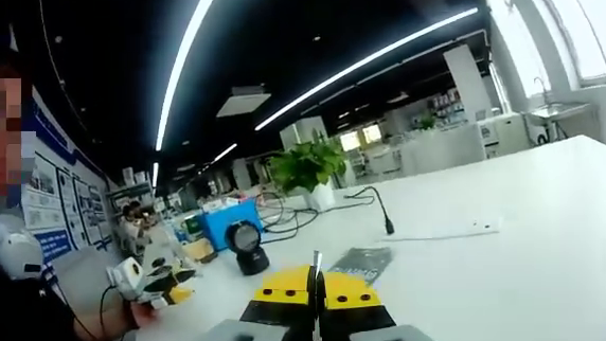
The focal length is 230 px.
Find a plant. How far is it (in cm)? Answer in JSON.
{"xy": [307, 164], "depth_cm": 95.2}
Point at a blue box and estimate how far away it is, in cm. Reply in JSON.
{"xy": [215, 221], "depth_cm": 75.2}
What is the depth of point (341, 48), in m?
3.50
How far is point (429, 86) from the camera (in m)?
5.09
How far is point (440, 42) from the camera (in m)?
3.95
